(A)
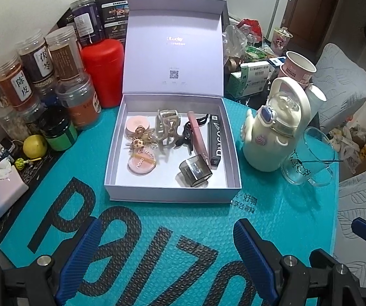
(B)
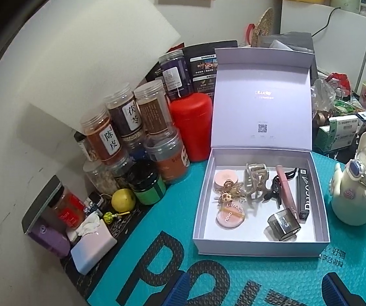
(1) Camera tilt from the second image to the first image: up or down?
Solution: Down.
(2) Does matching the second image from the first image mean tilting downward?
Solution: No.
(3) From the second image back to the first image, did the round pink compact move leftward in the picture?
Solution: Yes.
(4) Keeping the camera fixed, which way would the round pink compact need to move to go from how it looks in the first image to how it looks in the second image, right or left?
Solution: Right.
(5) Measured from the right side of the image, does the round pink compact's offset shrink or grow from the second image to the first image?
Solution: Grow.
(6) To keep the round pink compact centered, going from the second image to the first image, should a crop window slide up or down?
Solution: Up.
